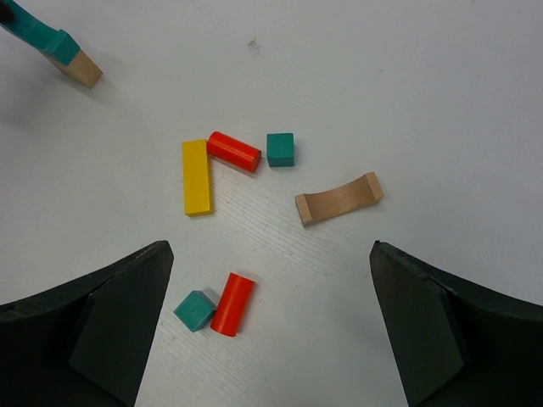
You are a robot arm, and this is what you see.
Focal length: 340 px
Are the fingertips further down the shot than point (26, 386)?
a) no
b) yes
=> a
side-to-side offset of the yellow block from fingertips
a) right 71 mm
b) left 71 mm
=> b
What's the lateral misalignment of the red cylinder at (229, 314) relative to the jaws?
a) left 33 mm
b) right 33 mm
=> a
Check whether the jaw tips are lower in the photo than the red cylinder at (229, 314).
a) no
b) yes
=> a
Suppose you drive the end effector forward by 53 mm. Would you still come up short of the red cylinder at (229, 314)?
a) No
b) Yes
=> a
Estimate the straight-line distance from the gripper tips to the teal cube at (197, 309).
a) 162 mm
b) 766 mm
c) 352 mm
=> a
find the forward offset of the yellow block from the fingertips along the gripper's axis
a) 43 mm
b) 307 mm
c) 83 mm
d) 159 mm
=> d
